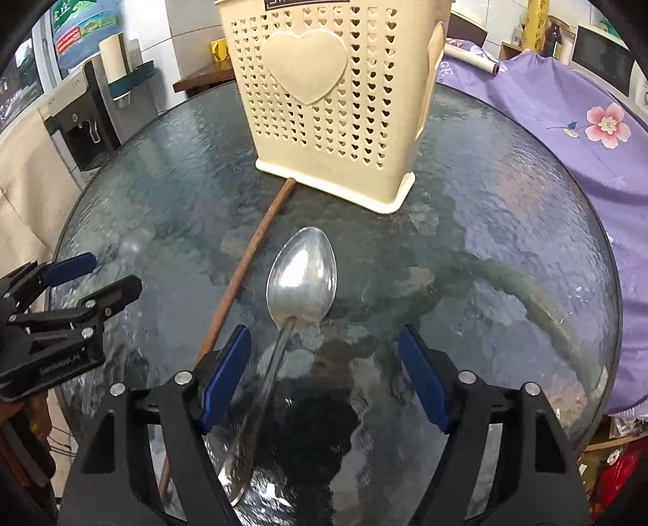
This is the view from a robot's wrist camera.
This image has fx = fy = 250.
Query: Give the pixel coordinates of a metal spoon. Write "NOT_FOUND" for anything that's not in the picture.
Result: (302, 275)
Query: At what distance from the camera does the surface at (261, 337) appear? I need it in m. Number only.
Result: 0.128
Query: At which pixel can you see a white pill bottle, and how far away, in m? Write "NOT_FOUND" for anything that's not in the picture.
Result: NOT_FOUND
